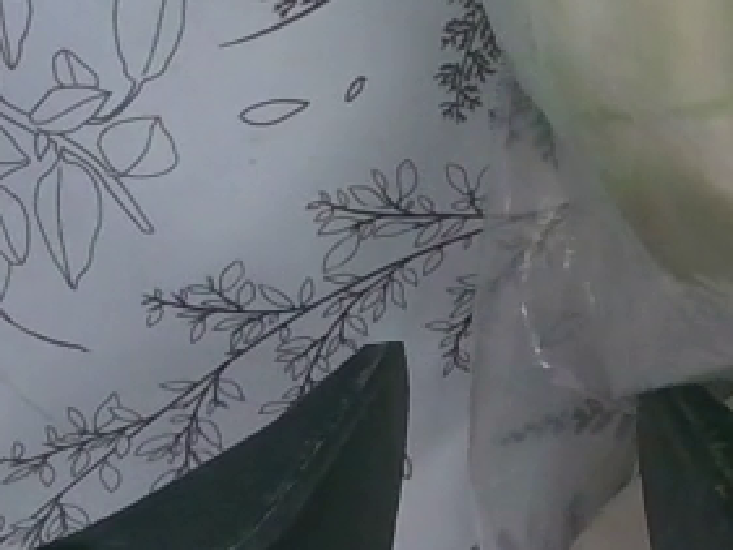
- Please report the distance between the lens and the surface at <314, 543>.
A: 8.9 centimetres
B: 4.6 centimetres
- A
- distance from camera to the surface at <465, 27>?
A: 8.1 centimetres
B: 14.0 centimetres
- B
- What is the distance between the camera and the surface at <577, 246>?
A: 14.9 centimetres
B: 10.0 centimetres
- A
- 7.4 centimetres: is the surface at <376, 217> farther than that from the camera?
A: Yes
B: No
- A
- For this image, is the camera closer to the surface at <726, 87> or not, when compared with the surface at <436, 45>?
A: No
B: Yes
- B
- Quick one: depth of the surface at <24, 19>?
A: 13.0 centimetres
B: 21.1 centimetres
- A
